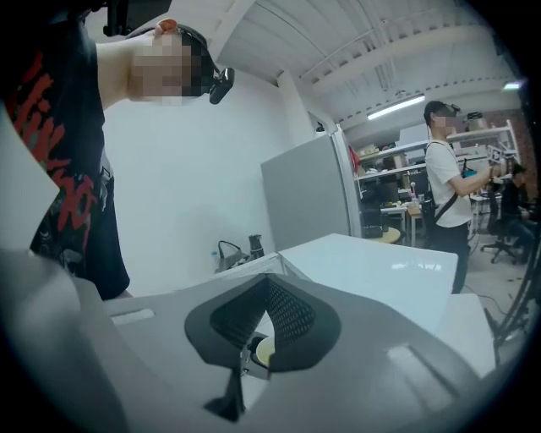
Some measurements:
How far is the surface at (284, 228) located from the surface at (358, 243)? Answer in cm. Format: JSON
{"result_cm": 50.8}
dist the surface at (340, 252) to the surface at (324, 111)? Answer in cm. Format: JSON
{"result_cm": 215.3}
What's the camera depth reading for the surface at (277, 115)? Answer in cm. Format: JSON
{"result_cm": 122.9}
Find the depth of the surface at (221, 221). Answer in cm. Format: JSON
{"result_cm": 79.4}
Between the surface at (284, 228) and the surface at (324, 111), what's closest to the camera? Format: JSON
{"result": "surface at (284, 228)"}
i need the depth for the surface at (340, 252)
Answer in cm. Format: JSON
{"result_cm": 34.2}
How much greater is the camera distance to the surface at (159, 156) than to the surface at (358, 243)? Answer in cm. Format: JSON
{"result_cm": 22.1}
